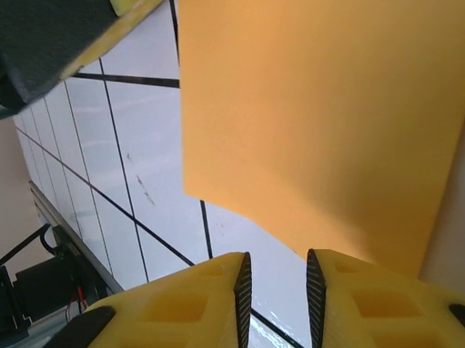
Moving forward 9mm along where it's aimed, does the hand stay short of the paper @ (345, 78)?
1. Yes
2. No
1
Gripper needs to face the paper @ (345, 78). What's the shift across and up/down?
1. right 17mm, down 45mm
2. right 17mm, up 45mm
2
